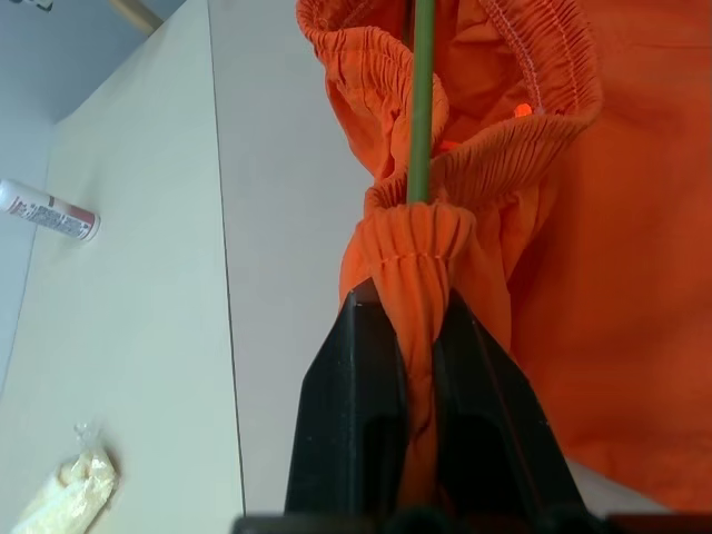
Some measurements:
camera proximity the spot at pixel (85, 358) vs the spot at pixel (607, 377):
spot at pixel (607, 377)
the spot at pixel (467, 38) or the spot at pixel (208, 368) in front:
spot at pixel (467, 38)
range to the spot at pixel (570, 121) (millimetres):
112
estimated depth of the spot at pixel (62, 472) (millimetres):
358
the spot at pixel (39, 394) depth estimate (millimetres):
484
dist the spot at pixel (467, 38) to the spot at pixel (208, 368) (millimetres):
298
